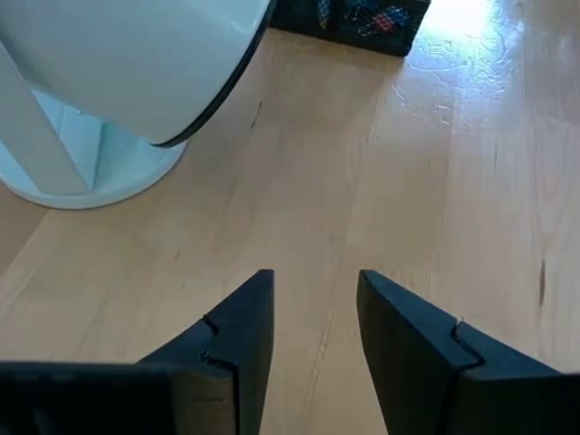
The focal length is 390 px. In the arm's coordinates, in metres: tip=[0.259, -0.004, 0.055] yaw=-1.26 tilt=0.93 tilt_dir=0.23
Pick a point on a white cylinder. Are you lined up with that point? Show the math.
White cylinder: pixel (135, 59)
Where the gripper would land if it went straight down: (279, 349)
Gap right in the image ≈ -0.056 m
Gap up in the image ≈ 0.070 m
Image right, in the arm's axes = (cos(yaw), sin(yaw)) = (cos(-1.26), sin(-1.26)) = (0.306, -0.952)
Image up, in the arm's axes = (-sin(yaw), cos(yaw)) = (0.952, 0.306)
Move = gap right × image right + gap up × image up = -0.056 × (0.306, -0.952) + 0.070 × (0.952, 0.306) = (0.050, 0.075) m
New position = tip + move = (0.259, -0.004) + (0.050, 0.075) = (0.309, 0.071) m
Length of the move = √(0.050² + 0.075²) = 0.090 m
Lined up (within 0.02 m)? 0.090 ≥ 0.02, so no
